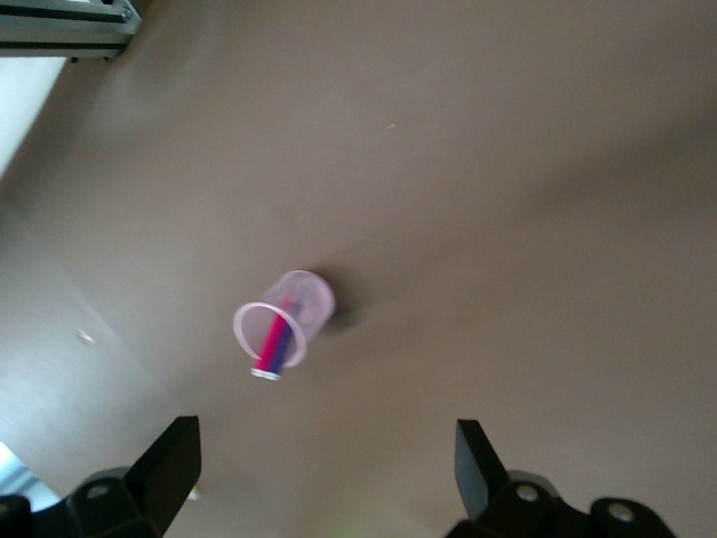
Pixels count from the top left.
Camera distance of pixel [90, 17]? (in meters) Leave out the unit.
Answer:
0.464
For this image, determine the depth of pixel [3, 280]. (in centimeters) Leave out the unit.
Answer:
84.9
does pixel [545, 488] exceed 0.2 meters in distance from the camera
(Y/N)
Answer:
N.
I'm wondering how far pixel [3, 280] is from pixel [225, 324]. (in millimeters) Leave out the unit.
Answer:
533
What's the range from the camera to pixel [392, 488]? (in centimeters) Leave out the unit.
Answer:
69.2
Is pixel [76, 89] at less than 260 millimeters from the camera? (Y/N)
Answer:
N.
